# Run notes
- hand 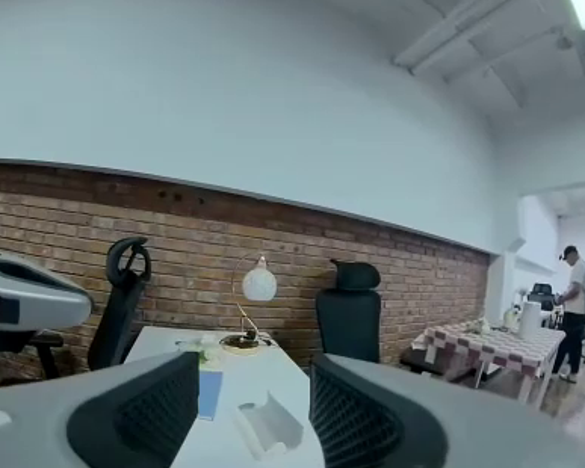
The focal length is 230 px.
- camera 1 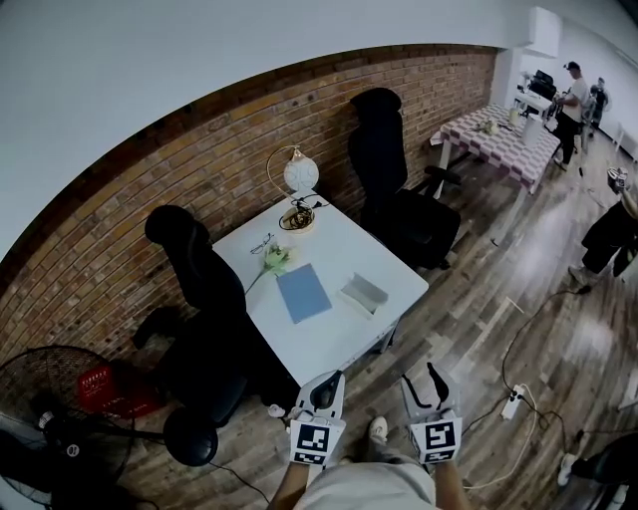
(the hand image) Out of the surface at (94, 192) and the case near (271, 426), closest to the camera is the case near (271, 426).
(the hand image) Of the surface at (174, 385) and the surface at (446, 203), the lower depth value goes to the surface at (174, 385).
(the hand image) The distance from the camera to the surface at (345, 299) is 113.2 cm.
